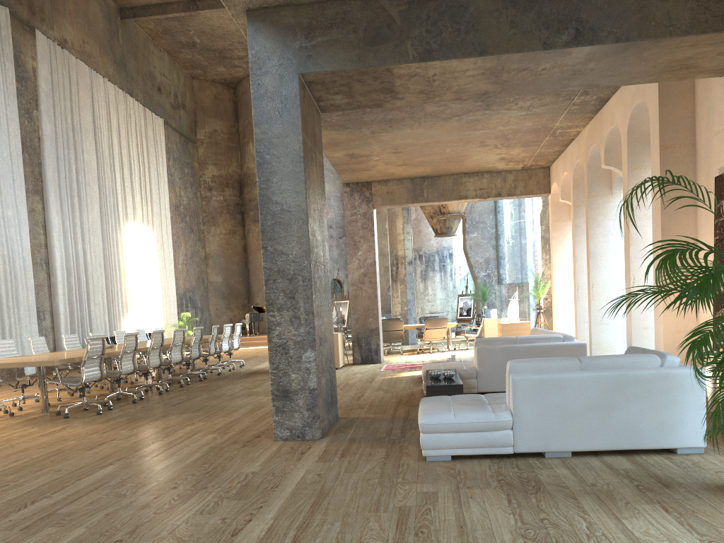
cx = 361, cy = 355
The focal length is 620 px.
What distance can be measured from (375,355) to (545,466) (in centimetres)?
907

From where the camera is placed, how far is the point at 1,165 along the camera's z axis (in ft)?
46.5

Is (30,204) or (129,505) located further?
(30,204)

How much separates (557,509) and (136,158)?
820 inches

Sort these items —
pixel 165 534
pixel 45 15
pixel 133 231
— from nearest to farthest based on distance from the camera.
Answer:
pixel 165 534 < pixel 45 15 < pixel 133 231

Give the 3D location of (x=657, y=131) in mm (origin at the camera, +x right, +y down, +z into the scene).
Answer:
(3271, -2473, 6869)

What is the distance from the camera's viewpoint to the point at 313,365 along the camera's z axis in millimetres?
5658

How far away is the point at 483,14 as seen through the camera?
5272 millimetres

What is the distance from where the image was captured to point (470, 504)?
3.61m

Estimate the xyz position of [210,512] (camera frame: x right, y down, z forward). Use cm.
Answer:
(-91, 94, 372)

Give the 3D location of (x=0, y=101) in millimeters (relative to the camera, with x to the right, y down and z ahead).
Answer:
(-8226, -5779, 14133)

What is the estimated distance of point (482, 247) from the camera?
63.1 feet

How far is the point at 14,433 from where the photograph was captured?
22.9 feet

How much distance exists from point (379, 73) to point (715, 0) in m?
2.81

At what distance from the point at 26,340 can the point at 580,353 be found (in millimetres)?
12791

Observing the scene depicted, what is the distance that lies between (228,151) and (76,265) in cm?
1296

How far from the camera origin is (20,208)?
48.3 feet

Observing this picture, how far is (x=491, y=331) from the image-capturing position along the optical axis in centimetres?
1741

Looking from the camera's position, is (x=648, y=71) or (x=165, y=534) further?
(x=648, y=71)

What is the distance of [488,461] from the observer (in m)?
4.57

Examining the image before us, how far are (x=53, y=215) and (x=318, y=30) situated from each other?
42.7 feet

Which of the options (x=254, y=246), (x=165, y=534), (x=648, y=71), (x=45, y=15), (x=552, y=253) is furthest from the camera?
(x=254, y=246)

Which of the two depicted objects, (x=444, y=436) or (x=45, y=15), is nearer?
(x=444, y=436)
